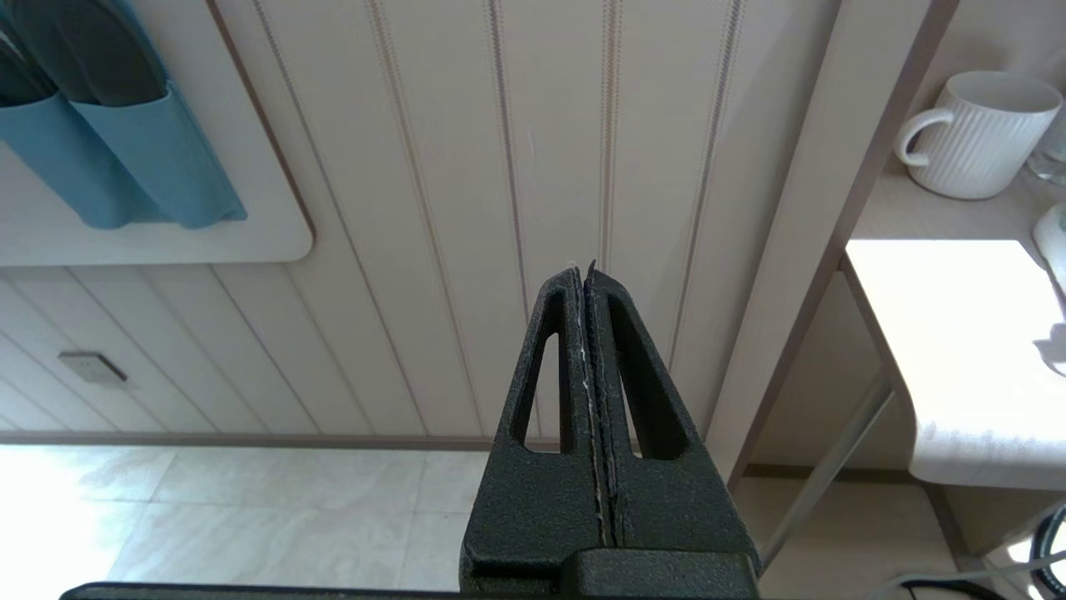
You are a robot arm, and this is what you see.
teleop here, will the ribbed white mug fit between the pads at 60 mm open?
no
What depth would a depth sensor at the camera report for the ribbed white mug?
approx. 454 mm
